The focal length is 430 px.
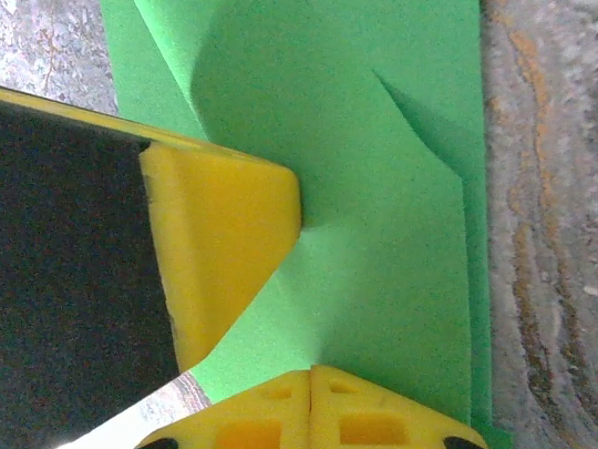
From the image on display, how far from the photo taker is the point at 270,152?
92mm

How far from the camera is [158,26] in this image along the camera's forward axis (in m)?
0.099

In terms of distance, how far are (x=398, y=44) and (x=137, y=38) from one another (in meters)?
0.071

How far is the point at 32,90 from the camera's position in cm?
14.8

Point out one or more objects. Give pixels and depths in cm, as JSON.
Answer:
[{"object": "paper", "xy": [393, 182], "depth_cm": 7.7}]

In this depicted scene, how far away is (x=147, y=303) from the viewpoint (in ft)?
0.201

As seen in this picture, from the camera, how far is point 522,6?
61mm

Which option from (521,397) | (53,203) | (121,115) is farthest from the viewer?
(121,115)

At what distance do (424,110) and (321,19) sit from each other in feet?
0.085

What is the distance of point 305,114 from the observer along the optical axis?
3.34 inches

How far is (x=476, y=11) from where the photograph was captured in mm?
64

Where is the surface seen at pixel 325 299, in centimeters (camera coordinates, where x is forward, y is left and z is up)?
(9.3, -0.6, -1.6)

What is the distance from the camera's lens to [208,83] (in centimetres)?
9.6

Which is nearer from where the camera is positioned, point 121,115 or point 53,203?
point 53,203

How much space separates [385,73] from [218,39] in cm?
3.8

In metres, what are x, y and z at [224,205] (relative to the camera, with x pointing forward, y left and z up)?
(0.068, 0.012, 0.003)

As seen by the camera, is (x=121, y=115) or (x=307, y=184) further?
(x=121, y=115)

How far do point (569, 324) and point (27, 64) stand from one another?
17.1 cm
